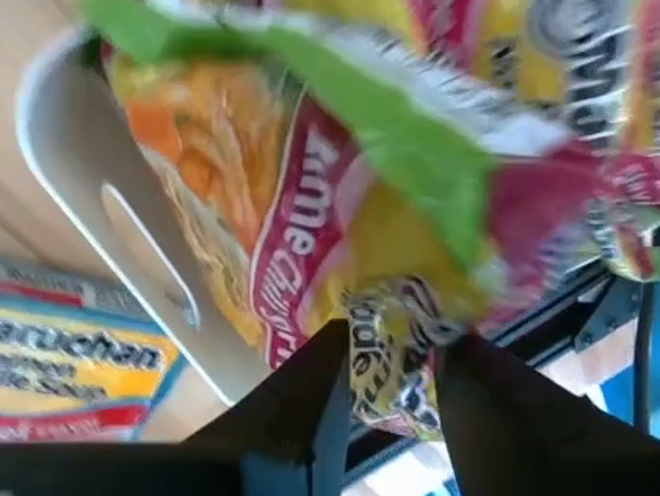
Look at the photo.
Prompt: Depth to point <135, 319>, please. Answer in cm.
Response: It's 22.2 cm away.

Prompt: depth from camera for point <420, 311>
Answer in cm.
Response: About 9.7 cm from the camera.

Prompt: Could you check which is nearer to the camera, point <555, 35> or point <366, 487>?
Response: Point <555, 35> is closer to the camera.

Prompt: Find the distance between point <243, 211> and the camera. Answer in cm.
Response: Looks like 11.1 cm.

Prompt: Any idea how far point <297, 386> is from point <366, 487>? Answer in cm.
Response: Approximately 39.7 cm.

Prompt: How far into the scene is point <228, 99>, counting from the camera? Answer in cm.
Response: Approximately 10.4 cm.

